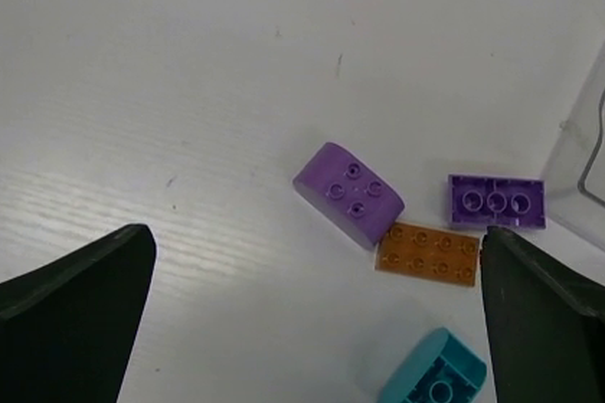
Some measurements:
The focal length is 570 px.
### Report the depth value at the purple lego at (336, 183). Give it in inches.
approximately 12.6 in

### Quick sanity check: is the small teal lego at (432, 387) closer than 5 in to the end effector tips? (Y/N)
N

### Compute the lateral displacement of the purple lego at (336, 183) from the center of the fingertips. Give it in inches.
right: 0.4 in

### How far apart are the jaw tips and the orange-brown lego at (414, 251) (inches)?
approximately 8.4 in

